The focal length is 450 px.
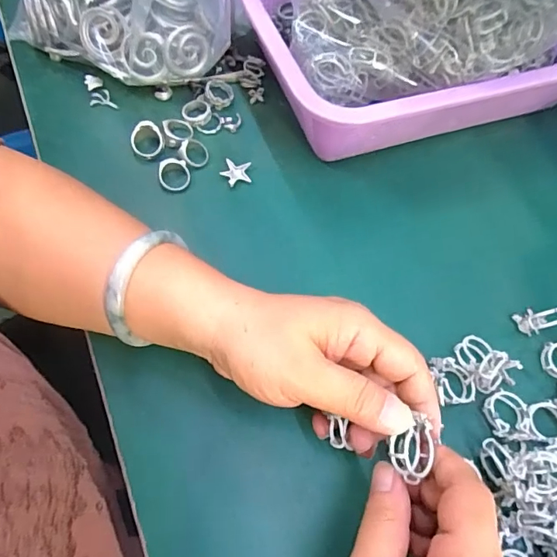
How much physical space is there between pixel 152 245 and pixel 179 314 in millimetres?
45

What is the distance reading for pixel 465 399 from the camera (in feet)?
0.94

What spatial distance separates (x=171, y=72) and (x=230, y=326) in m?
0.24

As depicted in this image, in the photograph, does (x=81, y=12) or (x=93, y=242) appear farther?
(x=81, y=12)

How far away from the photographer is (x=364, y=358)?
0.733 feet

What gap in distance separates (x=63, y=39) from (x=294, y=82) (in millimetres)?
206

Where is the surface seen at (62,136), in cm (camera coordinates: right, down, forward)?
(-17.1, -11.2, 35.7)

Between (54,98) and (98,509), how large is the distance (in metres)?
0.31

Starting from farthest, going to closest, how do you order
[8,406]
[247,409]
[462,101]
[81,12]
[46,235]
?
[81,12]
[462,101]
[247,409]
[46,235]
[8,406]

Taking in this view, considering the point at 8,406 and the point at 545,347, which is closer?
the point at 8,406

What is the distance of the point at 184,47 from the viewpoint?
35.2cm

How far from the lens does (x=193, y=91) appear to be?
1.254 feet

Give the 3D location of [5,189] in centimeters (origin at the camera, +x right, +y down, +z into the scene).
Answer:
(-15.1, -4.9, 25.0)

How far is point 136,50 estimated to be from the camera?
35.4 cm

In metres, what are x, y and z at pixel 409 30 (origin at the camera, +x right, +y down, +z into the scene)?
(0.084, -0.158, 0.289)

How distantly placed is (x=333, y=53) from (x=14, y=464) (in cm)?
30.2

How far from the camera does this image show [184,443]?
0.874 ft

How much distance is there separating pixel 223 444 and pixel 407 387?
0.11 m

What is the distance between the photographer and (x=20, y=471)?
0.610ft

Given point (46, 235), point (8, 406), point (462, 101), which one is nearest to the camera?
point (8, 406)

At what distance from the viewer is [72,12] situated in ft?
1.12

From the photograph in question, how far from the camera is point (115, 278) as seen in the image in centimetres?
23.7

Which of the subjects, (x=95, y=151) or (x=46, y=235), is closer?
(x=46, y=235)
